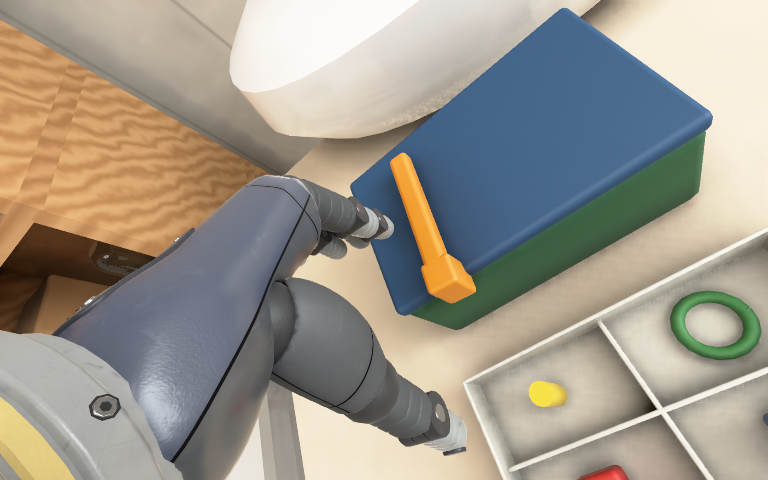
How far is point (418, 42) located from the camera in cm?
33.2

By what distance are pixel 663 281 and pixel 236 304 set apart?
264 millimetres

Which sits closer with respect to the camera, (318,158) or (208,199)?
(318,158)

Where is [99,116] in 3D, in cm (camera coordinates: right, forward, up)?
(-54.5, 71.1, 23.7)

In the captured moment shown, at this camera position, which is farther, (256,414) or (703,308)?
(703,308)

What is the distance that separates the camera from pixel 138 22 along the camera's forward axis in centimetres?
84.6

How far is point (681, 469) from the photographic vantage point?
0.226m

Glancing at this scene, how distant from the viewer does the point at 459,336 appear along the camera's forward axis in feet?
1.128

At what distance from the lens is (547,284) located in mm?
313

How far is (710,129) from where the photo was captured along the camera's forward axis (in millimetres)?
281

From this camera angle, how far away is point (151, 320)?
0.230 feet

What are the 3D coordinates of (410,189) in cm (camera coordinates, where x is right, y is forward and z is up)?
(2.0, 27.4, 3.7)

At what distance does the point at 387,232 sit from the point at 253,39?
358 mm

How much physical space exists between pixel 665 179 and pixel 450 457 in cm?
26.4

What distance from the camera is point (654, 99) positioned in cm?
21.4

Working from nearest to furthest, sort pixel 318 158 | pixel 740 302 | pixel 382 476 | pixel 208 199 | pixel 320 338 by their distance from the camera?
pixel 320 338, pixel 740 302, pixel 382 476, pixel 318 158, pixel 208 199

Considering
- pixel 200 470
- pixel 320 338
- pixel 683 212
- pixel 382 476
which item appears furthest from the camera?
pixel 382 476

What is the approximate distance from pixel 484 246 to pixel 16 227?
66.6 centimetres

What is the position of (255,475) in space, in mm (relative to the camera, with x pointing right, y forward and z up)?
(-261, 753, -478)

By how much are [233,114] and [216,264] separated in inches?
44.67

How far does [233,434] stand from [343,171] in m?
0.473

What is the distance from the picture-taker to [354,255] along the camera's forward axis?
458mm

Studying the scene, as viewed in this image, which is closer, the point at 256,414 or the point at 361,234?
the point at 256,414
